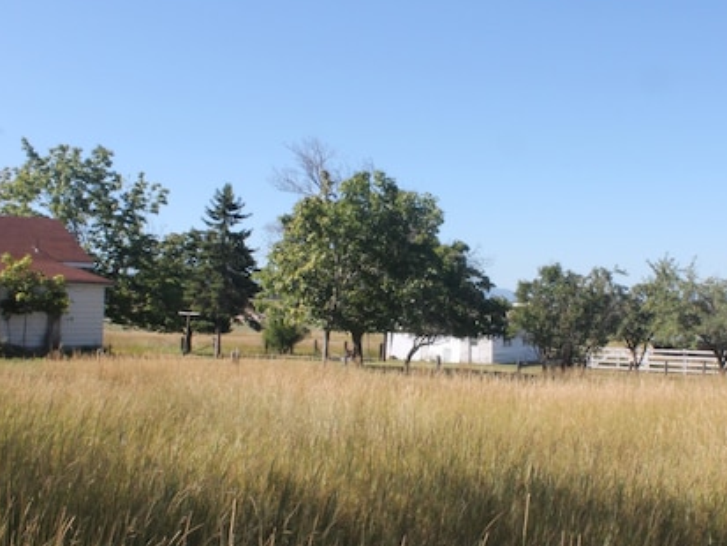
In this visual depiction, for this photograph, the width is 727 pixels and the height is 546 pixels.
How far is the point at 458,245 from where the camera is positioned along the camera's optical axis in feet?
103

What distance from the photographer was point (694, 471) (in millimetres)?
4927

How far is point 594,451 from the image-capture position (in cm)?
543

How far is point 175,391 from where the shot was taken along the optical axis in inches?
331

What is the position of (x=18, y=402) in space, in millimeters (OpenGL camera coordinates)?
(-2407, -909, -5568)

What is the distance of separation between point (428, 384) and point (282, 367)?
2.89 m

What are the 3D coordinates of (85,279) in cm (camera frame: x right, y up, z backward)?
(-1095, -26, -3135)

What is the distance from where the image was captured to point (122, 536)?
10.3 ft

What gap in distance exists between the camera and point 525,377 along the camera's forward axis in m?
13.4

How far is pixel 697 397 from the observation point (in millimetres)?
10445

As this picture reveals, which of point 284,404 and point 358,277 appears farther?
point 358,277

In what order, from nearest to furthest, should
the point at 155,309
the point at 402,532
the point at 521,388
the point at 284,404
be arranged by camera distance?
the point at 402,532, the point at 284,404, the point at 521,388, the point at 155,309

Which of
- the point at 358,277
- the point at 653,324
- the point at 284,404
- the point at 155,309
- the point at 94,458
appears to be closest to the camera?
the point at 94,458

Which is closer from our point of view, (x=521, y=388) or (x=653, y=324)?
(x=521, y=388)

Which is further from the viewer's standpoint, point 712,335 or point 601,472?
point 712,335

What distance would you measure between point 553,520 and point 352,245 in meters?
19.9

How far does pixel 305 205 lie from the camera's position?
78.3ft

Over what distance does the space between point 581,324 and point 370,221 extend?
12504mm

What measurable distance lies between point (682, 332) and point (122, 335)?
3252 cm

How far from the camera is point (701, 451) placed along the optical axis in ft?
18.6

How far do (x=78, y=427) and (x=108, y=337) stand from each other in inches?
1631

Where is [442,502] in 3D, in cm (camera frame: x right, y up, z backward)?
(39, -114, -378)

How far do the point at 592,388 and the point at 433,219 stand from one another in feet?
54.5
